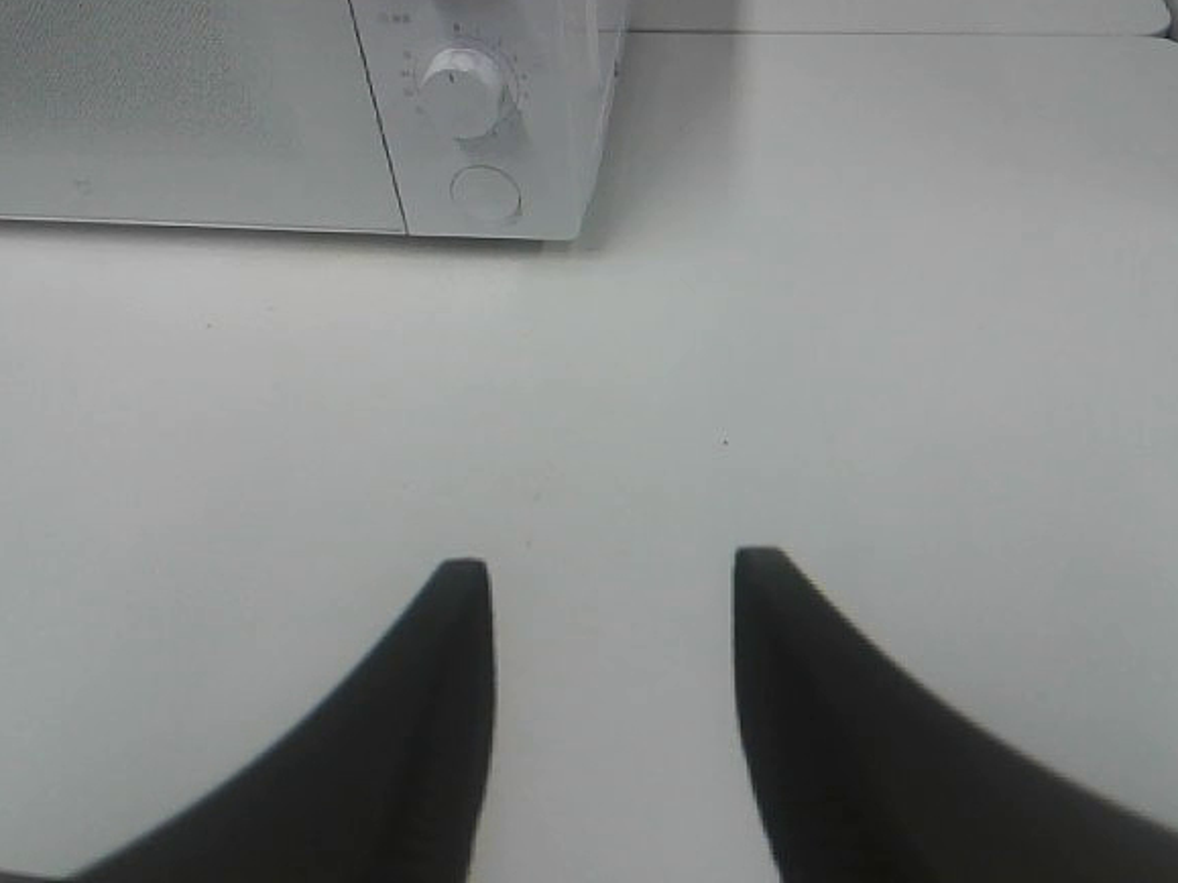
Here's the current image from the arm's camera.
<question>what is distance of the round button at <483, 192> to the camera
Use millimeters.</question>
<answer>508</answer>
<question>What's the grasp width for the round button at <483, 192>? Use millimeters.</question>
<answer>34</answer>
